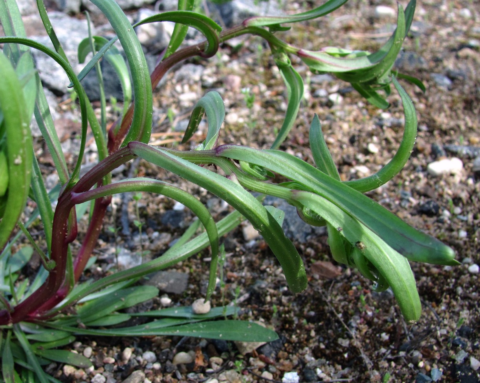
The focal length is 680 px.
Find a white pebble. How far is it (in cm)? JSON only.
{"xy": [445, 166], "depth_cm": 24.8}
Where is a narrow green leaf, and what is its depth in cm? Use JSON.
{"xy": [349, 203], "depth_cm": 15.5}
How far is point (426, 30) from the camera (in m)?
0.32
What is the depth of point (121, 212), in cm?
24.2
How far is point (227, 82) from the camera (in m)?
0.29
